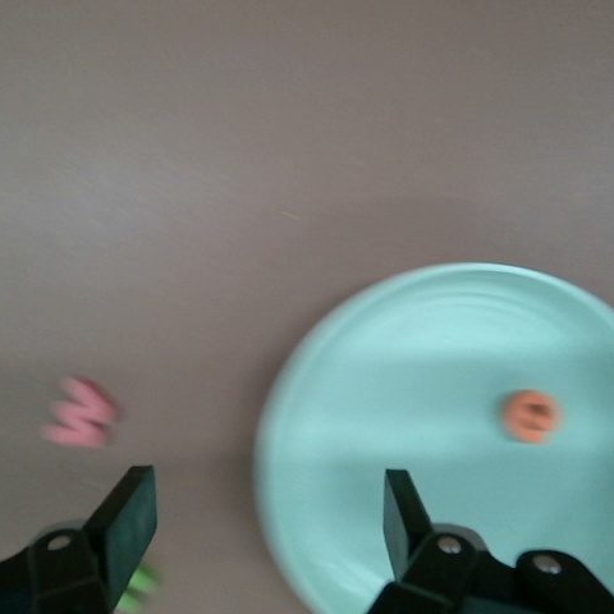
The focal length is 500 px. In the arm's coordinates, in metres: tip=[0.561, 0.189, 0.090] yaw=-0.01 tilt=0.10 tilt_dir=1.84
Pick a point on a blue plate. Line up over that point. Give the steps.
Blue plate: at (397, 384)
Where the gripper would land: (285, 430)
Error right in the image: about 0.056 m
Error up in the image: about 0.019 m
Image right, in the arm's axes = (cos(yaw), sin(yaw)) = (cos(-0.01), sin(-0.01)) = (1.000, -0.010)
Image up, in the arm's axes = (-sin(yaw), cos(yaw)) = (0.010, 1.000)
Move = error right * image right + error up * image up = 0.056 * (1.000, -0.010) + 0.019 * (0.010, 1.000) = (0.056, 0.018) m
Target = tip + move = (0.561, 0.189) + (0.056, 0.018) = (0.617, 0.207) m
Distance to move = sqrt(0.056^2 + 0.018^2) = 0.059 m
Lined up to begin with (within 0.02 m)? 0.059 >= 0.02, so no
